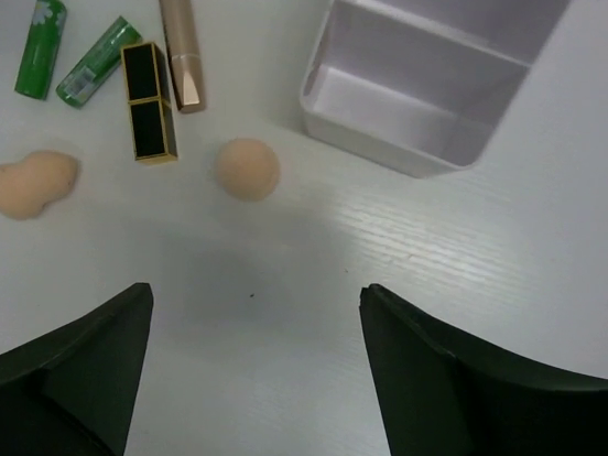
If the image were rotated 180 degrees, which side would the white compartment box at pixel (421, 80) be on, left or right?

Left.

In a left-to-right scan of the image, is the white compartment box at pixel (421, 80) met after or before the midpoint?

After.

